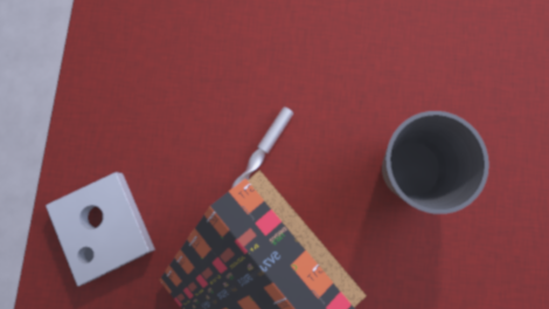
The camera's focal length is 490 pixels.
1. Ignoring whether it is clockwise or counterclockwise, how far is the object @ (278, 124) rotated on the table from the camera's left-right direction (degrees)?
57°
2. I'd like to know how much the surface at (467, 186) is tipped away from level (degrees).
81°
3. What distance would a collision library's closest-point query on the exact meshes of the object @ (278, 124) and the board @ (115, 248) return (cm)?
7 cm
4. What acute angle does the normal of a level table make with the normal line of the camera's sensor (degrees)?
6°
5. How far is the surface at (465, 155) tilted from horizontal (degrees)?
81°
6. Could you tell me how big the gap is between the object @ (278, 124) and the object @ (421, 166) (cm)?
9 cm
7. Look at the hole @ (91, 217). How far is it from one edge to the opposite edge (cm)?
2 cm
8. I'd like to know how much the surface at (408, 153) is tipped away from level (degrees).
0°
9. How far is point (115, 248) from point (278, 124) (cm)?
17 cm
